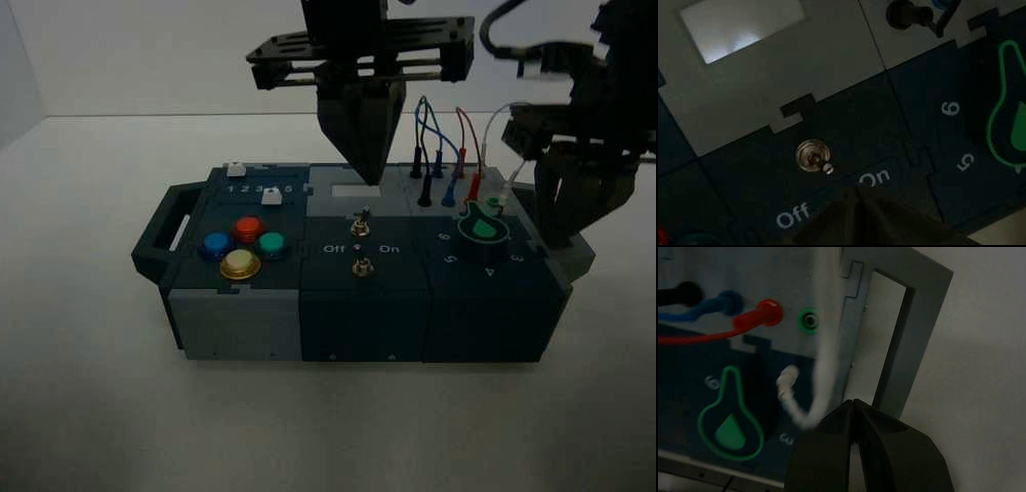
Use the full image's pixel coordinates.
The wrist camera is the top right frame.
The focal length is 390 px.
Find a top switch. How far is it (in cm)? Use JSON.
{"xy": [812, 157], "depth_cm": 18.6}
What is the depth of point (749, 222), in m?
0.190
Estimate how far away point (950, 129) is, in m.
0.194
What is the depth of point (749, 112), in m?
0.175
